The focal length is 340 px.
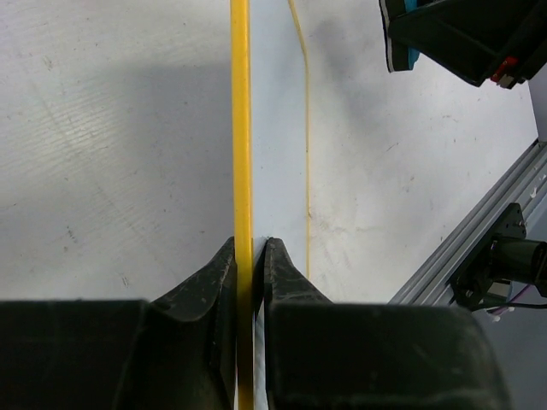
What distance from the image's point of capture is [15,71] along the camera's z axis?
0.655 feet

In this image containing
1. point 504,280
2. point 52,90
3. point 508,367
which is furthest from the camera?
point 508,367

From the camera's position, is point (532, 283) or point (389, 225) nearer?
point (389, 225)

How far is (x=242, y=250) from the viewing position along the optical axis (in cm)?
11.8

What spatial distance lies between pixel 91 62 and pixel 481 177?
0.51 metres

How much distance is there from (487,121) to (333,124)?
0.978ft

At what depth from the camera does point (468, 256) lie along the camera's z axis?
47.3 cm

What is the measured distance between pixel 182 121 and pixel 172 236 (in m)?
0.09

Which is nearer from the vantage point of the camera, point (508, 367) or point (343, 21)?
point (343, 21)

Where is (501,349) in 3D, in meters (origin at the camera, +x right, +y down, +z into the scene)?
(0.384, 0.232, 0.544)

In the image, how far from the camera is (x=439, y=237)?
438 mm

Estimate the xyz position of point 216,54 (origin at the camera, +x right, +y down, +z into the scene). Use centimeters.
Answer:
(-4.0, -12.2, 26.4)

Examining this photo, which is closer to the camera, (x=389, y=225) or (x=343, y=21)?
(x=343, y=21)

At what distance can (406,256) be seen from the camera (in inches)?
15.92

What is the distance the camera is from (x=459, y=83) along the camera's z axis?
439 mm

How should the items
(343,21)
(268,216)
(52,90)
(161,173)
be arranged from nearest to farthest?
(268,216) → (52,90) → (161,173) → (343,21)

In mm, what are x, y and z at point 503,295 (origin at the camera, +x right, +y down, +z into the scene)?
(370, 136, 518)

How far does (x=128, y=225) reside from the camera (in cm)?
23.9

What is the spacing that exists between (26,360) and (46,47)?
23.4 centimetres

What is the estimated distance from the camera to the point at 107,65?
8.86 inches

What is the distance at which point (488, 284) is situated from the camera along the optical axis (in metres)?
0.50

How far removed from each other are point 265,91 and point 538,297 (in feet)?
2.18

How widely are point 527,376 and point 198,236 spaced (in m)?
0.68
